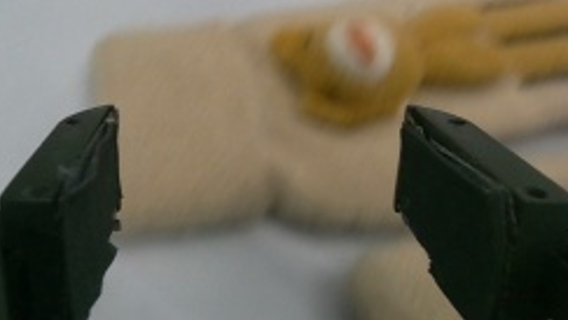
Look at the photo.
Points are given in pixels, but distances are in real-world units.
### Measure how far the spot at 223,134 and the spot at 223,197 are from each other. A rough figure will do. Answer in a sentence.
The spot at 223,197 lies at a distance from the spot at 223,134 of about 2 centimeters.

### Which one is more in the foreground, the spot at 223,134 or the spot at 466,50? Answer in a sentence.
Of the spot at 223,134 and the spot at 466,50, the camera is closer to the spot at 223,134.

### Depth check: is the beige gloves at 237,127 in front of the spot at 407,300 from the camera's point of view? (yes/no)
No.

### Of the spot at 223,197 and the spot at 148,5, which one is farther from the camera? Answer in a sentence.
In terms of distance to the camera, between the spot at 148,5 and the spot at 223,197 the larger belongs to the spot at 148,5.

